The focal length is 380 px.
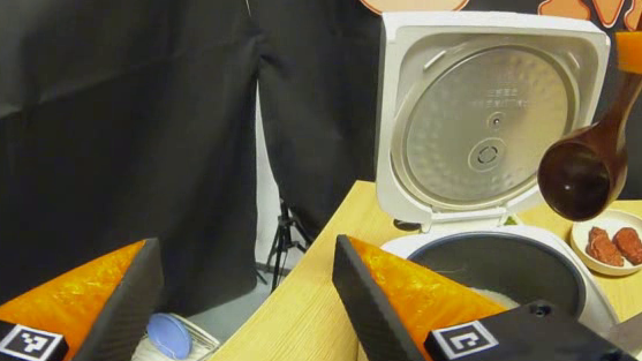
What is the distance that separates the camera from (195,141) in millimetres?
773

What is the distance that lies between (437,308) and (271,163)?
38.93 inches

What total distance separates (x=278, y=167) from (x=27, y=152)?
2.361ft

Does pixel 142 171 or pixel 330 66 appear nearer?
pixel 142 171

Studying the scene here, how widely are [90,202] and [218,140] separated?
362 millimetres

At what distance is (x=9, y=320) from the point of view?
71mm

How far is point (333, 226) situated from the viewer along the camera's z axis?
66.7 centimetres

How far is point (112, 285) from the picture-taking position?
0.347 ft

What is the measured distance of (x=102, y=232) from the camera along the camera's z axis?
0.601m

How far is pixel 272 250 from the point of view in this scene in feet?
4.229

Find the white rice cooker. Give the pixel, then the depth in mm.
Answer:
(492,115), 315 mm

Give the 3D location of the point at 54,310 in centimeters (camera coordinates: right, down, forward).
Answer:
(-7.3, 5.1, 8.3)

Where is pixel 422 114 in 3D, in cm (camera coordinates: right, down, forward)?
(9.1, -6.1, 31.3)

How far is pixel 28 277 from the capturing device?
0.481m

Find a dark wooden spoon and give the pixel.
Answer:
(584,171)

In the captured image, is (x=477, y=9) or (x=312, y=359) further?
(x=477, y=9)

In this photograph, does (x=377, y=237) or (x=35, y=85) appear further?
(x=377, y=237)

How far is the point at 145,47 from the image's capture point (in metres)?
0.580

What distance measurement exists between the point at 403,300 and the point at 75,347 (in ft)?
0.312
